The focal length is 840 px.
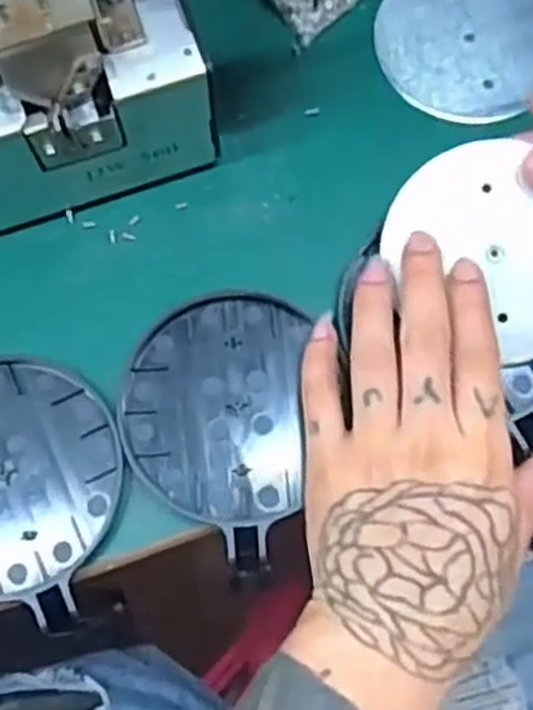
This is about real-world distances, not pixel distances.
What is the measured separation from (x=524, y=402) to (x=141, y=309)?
0.564ft

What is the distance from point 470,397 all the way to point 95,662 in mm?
346

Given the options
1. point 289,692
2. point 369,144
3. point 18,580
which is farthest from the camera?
point 369,144

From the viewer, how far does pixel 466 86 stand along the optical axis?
40.9 cm

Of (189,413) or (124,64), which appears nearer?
(124,64)

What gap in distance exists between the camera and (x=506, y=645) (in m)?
0.49

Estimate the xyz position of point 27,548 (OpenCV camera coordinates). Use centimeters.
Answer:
(-9.9, 8.0, 35.0)

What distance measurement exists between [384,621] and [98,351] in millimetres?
164

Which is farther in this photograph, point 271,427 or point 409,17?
point 409,17

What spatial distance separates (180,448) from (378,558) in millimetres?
98

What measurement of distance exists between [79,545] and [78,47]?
0.20 meters

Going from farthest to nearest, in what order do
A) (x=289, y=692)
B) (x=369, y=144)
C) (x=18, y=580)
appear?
(x=369, y=144) → (x=18, y=580) → (x=289, y=692)

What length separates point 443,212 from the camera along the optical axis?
36.1 centimetres

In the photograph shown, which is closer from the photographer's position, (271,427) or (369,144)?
(271,427)

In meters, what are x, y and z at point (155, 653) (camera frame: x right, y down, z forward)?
(-0.078, 0.207, 0.595)

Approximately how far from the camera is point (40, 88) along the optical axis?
1.032 ft

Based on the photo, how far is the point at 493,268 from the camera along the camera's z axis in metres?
0.36

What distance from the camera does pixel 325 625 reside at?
12.15 inches

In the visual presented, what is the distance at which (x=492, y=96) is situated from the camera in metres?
0.41

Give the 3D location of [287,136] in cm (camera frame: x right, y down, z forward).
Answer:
(1.0, -10.7, 40.3)

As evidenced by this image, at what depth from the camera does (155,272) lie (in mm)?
382

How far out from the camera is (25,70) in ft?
1.01

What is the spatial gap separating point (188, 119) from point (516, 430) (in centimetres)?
19.1
